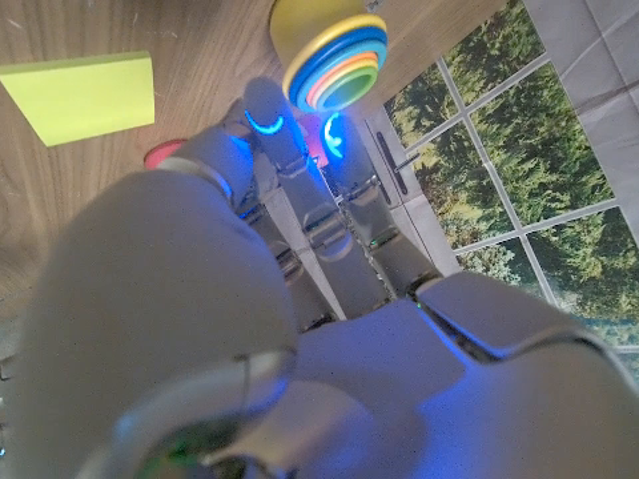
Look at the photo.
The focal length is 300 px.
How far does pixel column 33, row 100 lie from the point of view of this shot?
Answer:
About 7.0 in
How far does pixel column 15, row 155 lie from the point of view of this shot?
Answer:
About 8.5 in
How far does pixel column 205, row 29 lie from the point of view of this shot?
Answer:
About 7.8 in
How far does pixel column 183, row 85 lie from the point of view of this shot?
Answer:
About 9.3 in
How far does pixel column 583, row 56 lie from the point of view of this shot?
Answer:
About 14.5 in
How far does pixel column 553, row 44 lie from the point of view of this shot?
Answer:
About 15.1 in
